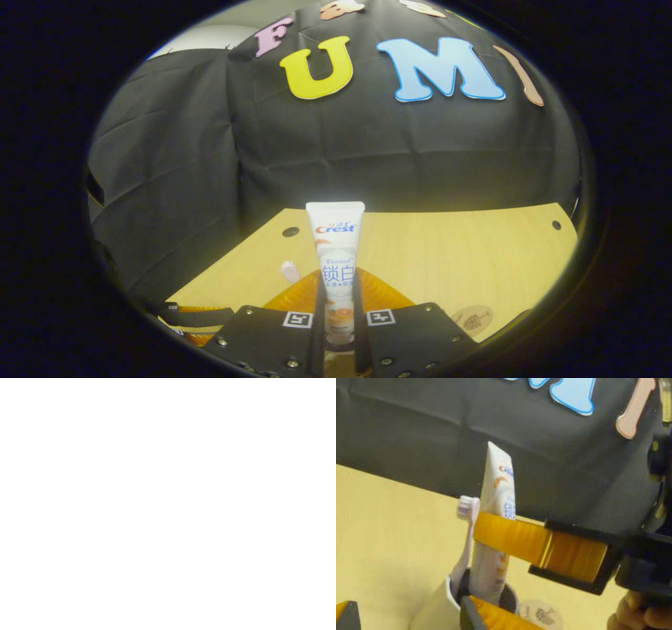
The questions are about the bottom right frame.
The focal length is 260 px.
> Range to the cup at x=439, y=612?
Around 228 millimetres
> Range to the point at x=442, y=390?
Around 575 millimetres
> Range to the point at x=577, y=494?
Around 920 millimetres
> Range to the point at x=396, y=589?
Around 322 millimetres
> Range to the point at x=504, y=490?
Around 222 millimetres
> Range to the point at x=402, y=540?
Around 425 millimetres
